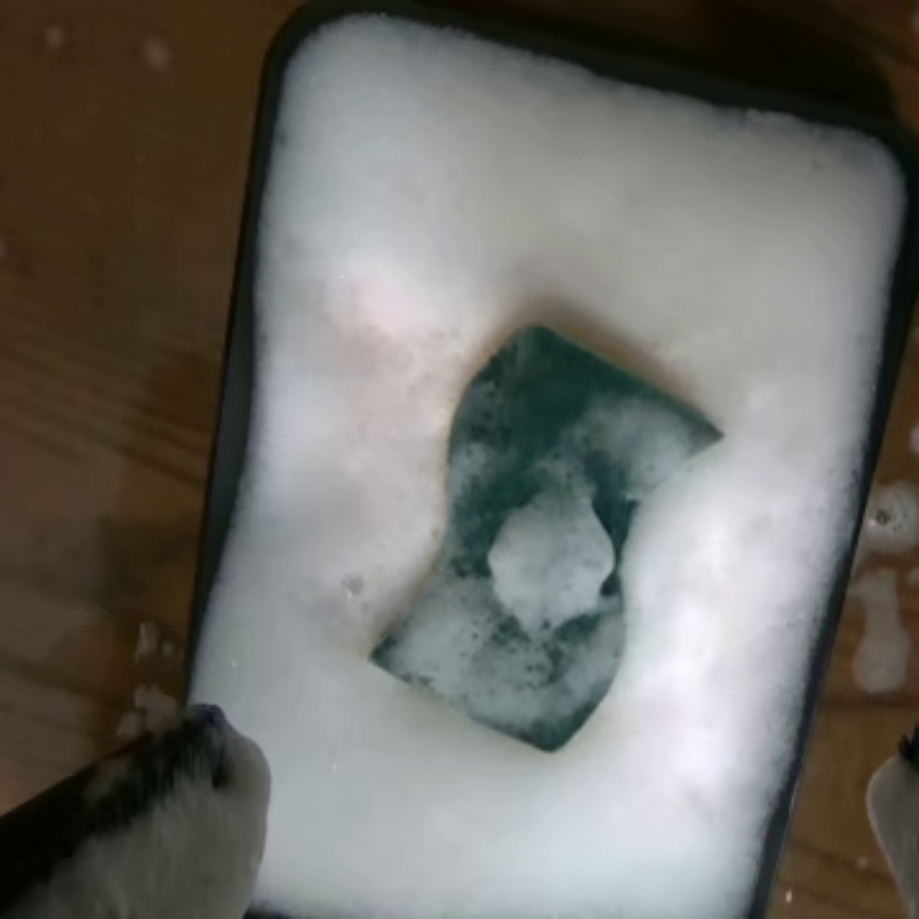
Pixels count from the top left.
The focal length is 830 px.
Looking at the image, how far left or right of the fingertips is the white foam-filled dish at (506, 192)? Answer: Left 1.8 cm.
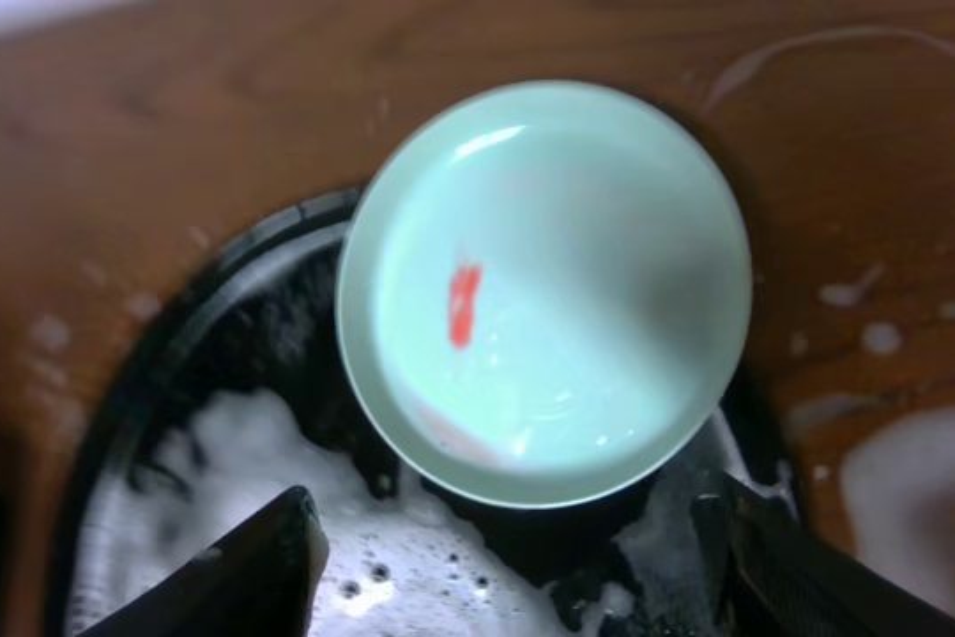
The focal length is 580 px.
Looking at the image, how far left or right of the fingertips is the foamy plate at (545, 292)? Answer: Right 2.5 cm.
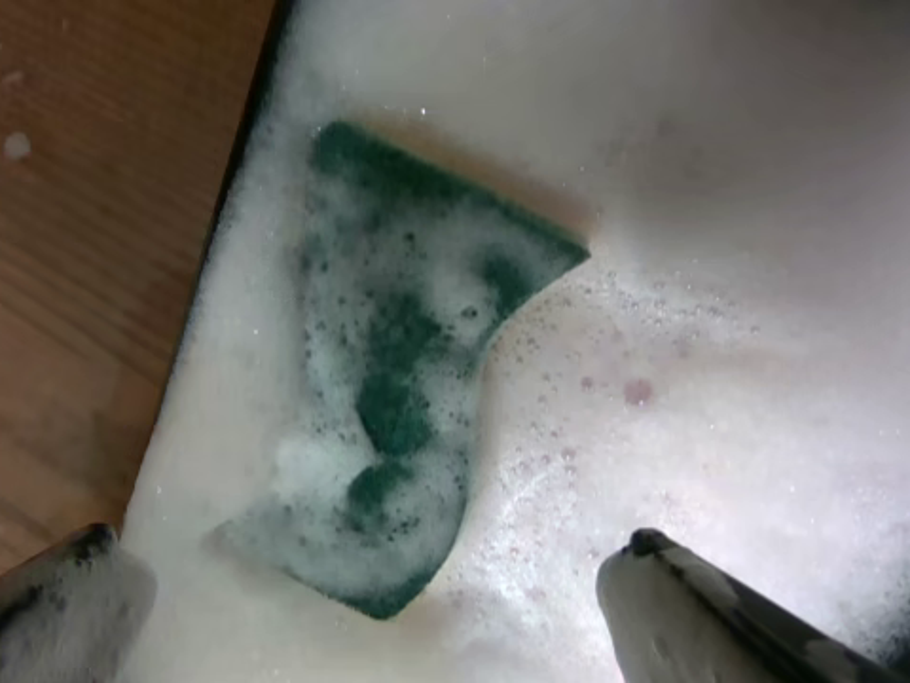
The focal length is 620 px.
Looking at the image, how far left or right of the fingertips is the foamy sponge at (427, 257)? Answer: Right 1.5 cm.
